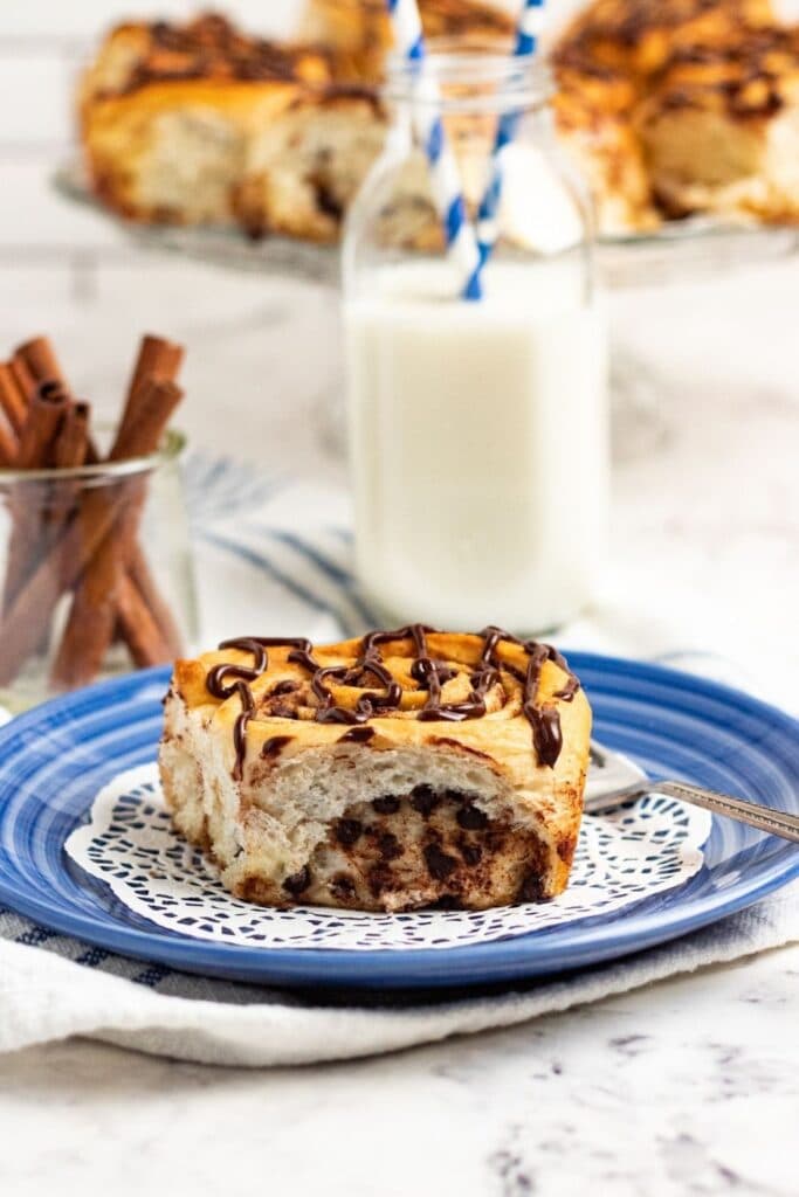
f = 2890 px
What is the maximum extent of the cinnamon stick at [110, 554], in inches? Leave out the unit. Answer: 3.0
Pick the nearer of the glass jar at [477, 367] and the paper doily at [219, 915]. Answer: paper doily
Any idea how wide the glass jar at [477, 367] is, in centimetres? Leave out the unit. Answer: 6.6
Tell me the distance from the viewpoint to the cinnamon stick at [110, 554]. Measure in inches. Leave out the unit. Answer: 27.6
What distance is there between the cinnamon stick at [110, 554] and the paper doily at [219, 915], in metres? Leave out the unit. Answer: 0.171
